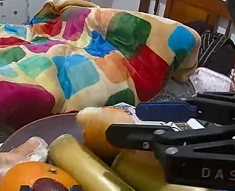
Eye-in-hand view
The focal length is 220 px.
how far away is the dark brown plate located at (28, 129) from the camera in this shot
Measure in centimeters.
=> Approx. 24.3 cm
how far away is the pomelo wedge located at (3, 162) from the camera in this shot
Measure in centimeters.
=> Approx. 17.1 cm
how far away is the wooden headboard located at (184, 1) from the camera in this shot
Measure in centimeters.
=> Approx. 138.1 cm
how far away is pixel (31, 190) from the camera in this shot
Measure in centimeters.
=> Approx. 10.2 cm
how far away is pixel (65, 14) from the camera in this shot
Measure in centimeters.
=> Approx. 92.3 cm
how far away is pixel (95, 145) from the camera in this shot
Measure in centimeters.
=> Approx. 23.0 cm
